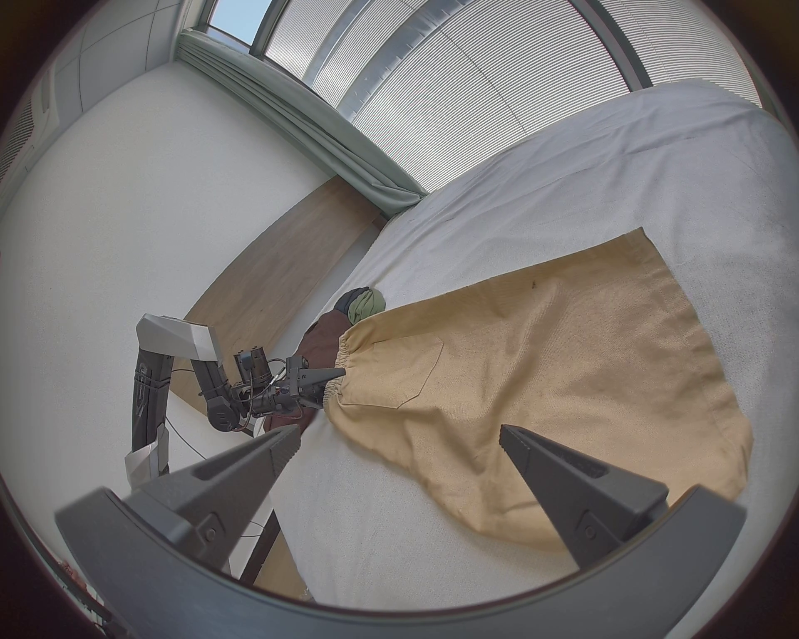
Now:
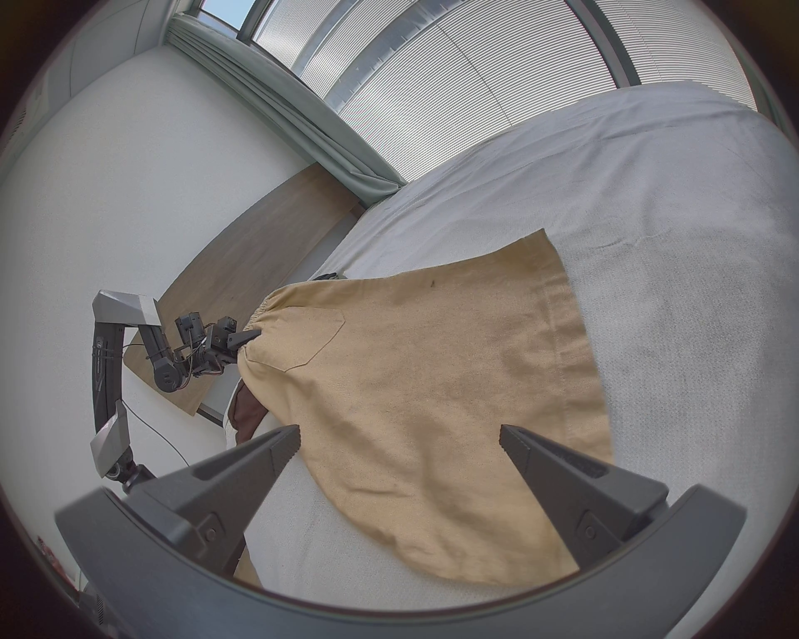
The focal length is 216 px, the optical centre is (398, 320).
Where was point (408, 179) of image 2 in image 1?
[428, 189]
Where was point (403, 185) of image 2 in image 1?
[425, 195]
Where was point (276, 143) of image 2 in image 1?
[296, 157]
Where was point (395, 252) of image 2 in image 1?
[431, 267]
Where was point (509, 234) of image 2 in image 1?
[550, 255]
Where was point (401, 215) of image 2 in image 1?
[430, 228]
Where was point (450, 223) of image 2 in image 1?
[486, 240]
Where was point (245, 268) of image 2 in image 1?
[273, 281]
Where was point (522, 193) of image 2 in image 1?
[557, 212]
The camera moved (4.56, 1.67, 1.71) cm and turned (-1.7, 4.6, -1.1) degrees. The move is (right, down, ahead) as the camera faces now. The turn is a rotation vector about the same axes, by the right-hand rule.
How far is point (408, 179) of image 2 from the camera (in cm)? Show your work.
Match in image 1: (428, 189)
Lens distortion: too large to triangulate
Depth by eye ≈ 116.2 cm
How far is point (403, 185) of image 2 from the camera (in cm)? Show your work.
Match in image 1: (425, 195)
Lens distortion: too large to triangulate
Depth by eye ≈ 114.3 cm
